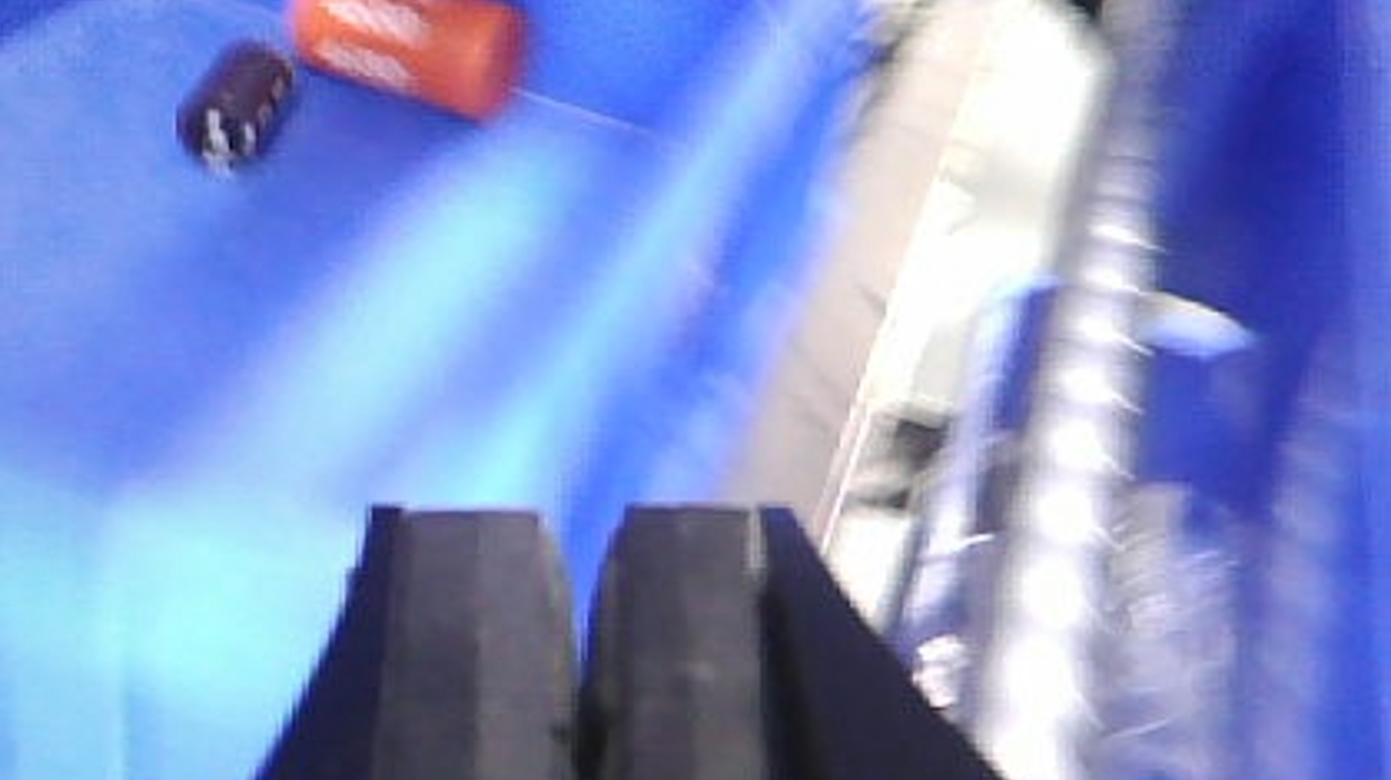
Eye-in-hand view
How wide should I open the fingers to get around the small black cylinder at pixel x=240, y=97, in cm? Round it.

3 centimetres

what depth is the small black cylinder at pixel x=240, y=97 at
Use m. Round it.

0.57 metres

